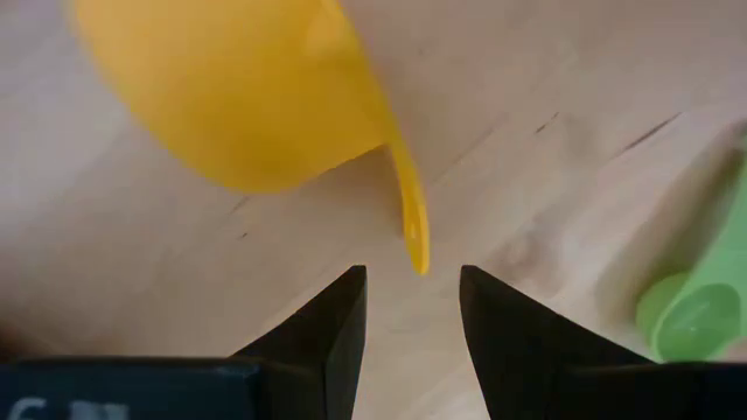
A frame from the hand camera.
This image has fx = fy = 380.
Please report the left/right offset of the green measuring cup from the gripper.
My estimate is 164 mm to the right.
would 52 mm of forward travel leave the gripper short of the green measuring cup
Write 1 for yes and 0 for no.
1
To line the tool tip up with the green measuring cup, do you move up or down in the image?
Down from the camera's view.
